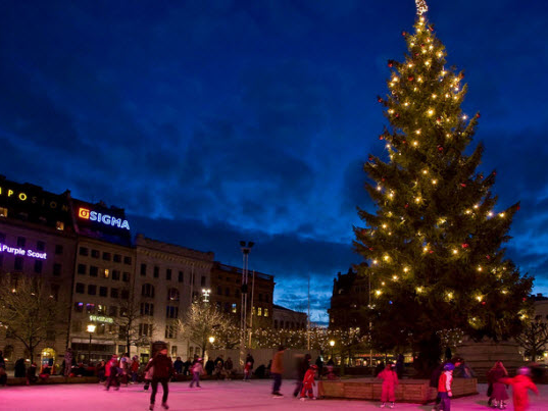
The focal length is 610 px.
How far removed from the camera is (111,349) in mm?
77894

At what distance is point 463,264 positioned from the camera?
2366 cm

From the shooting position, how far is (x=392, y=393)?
1922 cm

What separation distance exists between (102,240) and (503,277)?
6476 cm

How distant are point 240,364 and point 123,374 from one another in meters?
19.5

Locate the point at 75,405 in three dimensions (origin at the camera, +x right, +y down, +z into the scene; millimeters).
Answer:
(-6301, 6343, 19581)

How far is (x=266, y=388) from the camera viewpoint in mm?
30739

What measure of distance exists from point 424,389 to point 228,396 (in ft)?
26.7

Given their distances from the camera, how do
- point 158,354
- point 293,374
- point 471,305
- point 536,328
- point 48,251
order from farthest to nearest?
point 48,251 > point 536,328 > point 293,374 > point 471,305 > point 158,354

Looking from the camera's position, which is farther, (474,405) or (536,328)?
(536,328)

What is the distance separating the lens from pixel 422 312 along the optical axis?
2350 cm

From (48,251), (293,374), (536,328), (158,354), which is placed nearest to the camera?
(158,354)

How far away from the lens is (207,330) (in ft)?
243

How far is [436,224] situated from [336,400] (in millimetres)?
7993

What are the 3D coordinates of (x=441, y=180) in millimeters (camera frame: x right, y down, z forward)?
(6780, -1033, 24448)

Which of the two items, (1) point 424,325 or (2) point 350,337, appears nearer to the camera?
(1) point 424,325

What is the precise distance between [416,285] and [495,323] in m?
3.42

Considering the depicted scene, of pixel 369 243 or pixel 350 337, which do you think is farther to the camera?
pixel 350 337

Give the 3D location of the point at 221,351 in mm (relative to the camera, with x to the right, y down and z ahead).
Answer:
(-4412, 12413, 52048)

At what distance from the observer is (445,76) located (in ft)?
84.4

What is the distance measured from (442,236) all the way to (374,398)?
23.8 ft

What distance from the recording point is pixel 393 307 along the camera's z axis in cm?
2477

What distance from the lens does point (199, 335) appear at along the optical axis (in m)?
75.5
